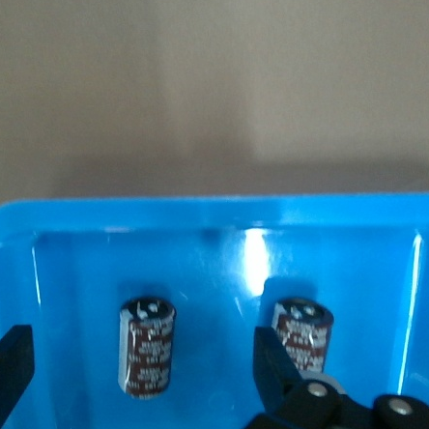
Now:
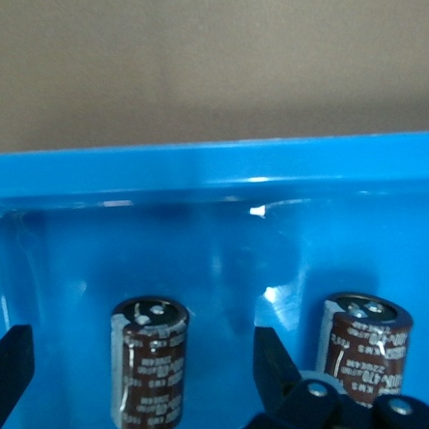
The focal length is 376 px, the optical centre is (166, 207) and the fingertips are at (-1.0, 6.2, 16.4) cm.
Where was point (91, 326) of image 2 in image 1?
[104, 317]
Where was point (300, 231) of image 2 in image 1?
[262, 255]
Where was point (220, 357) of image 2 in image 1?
[199, 342]
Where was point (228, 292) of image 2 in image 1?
[206, 296]
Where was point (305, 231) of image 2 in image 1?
[265, 255]
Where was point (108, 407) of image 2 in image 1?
[116, 375]
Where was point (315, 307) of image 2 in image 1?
[269, 308]
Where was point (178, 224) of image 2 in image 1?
[170, 247]
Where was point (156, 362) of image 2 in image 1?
[151, 344]
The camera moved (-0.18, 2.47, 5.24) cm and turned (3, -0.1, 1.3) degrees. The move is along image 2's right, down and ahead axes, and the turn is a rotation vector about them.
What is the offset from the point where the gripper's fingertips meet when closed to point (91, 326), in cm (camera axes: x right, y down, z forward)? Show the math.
In image 1: (104, 317)
Lens distortion: small, but the shift is too small to rely on once the turn is undone
Depth by eye ~ 16.4 cm
Right of the camera = (x - centre x) * depth / focal length = (91 - 166) * 16.4 / 376 = -3.3 cm
Down from the camera = (y - centre y) * depth / focal length = (326 - 207) * 16.4 / 376 = 5.2 cm
From the fingertips = (right, down, depth) - fingertips = (-3.3, 5.2, 16.4) - (-1.0, 6.2, 16.4) = (-2.3, -1.0, 0.0) cm
Between the fingers? maybe
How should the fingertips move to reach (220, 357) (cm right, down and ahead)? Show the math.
In image 1: (199, 342)
Lens distortion: small
Without the rotation = (199, 342) rotated by (-3, 0.1, -1.3) degrees = (204, 364)
Disparity in x = 204 - 220 = -16 px
Pixels from centre = 204 - 166 = 38 px
Depth = (focal length * move right - pixels from centre * move ahead) / disparity = (376 * (-0.18) - 38 * 5.24) / (-16) = (-67.68 - 199.12) / (-16) = -266.8 / (-16) = 16.7 cm
Right of the camera = (x - centre x) * depth / focal length = (220 - 166) * 16.7 / 376 = 2.4 cm
Down from the camera = (y - centre y) * depth / focal length = (357 - 207) * 16.7 / 376 = 6.7 cm
From the fingertips = (right, down, depth) - fingertips = (2.4, 6.7, 16.7) - (-1.0, 6.2, 16.4) = (3.4, 0.5, 0.3) cm
Between the fingers? maybe
